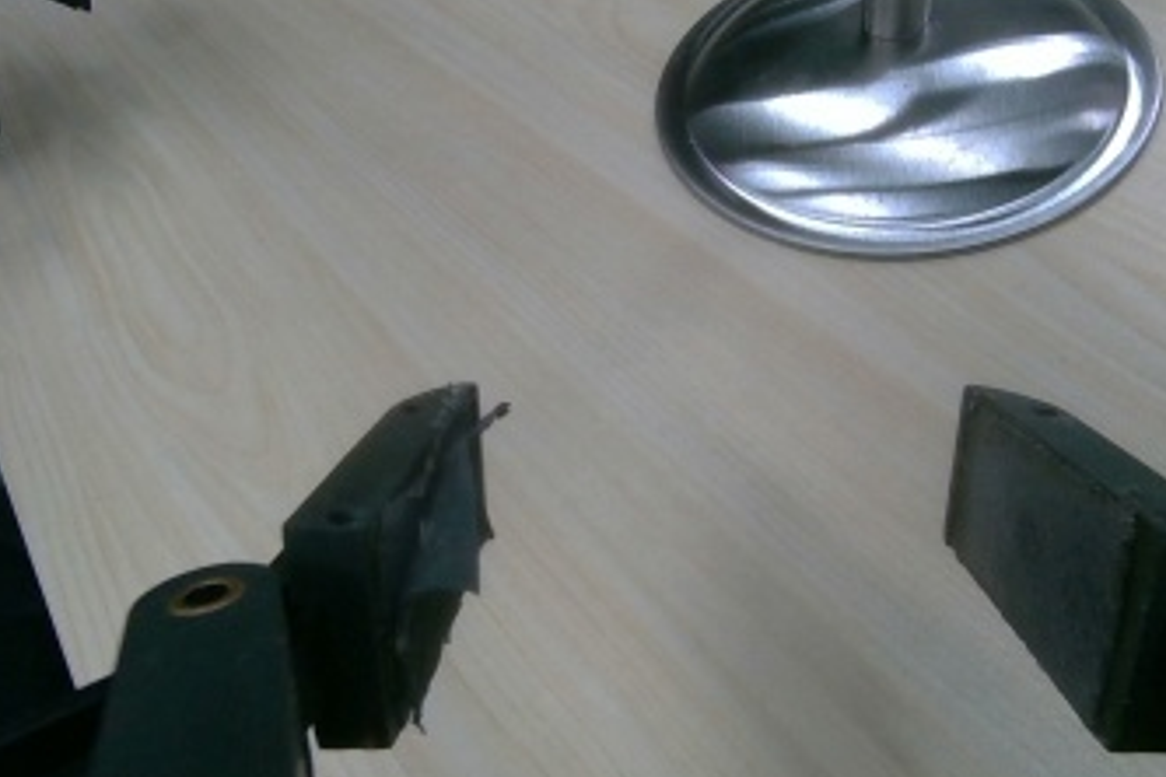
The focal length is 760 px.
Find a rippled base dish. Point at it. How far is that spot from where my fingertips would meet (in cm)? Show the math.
Where the fingertips would meet: pixel (706, 425), depth ~ 11.2 cm
Rippled base dish: pixel (908, 110), depth ~ 22.1 cm
Ahead = object depth - fingertip depth = 22.1 - 11.2 = 10.9 cm
Right of the fingertips ~ 6.8 cm
Down from the fingertips ~ -8.6 cm
Total distance = sqrt(ahead**2 + right**2 + down**2) = sqrt(10.9**2 + 6.8**2 + (-8.6)**2) = 15.5 cm
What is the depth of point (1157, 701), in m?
0.070
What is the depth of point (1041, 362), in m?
0.180
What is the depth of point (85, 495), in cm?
21.6
